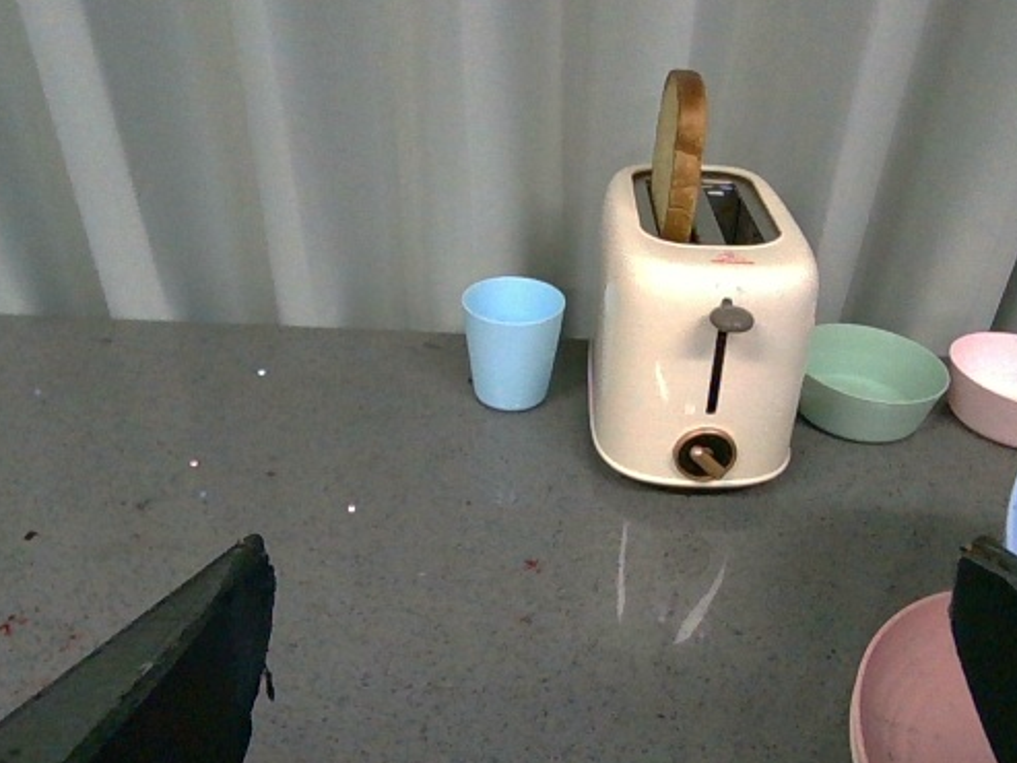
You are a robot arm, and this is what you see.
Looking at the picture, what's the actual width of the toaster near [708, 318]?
131 mm
